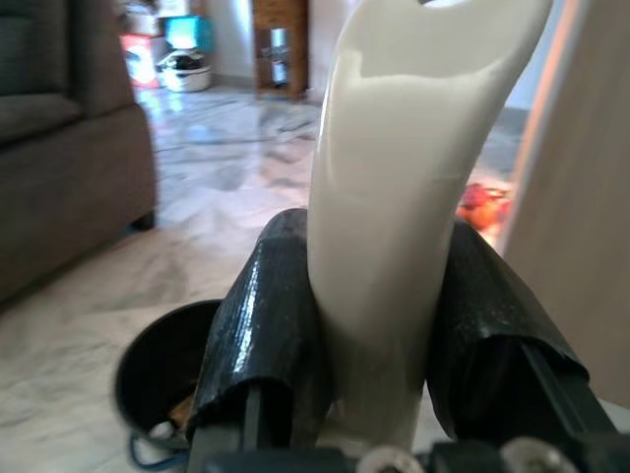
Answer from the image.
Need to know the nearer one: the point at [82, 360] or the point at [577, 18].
the point at [577, 18]
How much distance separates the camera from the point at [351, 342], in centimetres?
6.4 centimeters
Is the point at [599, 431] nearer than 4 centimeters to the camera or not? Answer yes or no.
no
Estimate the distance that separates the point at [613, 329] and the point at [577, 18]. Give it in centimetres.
60.9 centimeters
